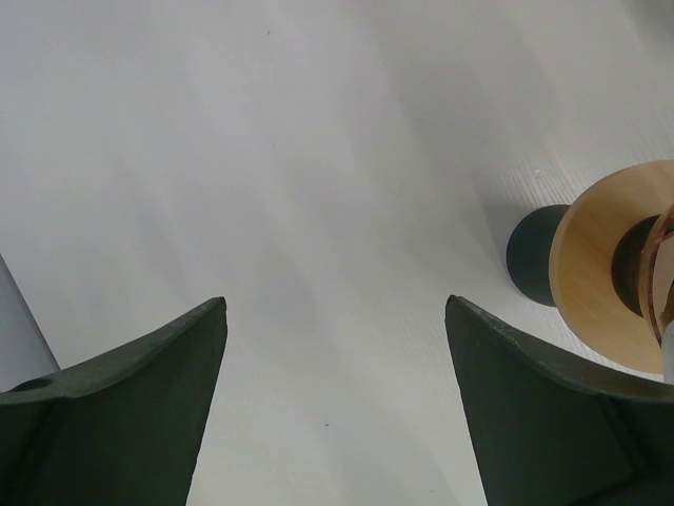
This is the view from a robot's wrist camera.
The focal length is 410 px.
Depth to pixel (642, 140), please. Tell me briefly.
359mm or so.
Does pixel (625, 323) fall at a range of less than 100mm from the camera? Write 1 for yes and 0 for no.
0
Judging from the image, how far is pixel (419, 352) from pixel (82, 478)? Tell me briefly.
~341mm
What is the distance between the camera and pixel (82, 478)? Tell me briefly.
Roughly 68mm from the viewpoint.
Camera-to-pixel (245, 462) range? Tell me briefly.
Close to 402mm.
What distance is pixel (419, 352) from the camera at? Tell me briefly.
About 384mm from the camera.
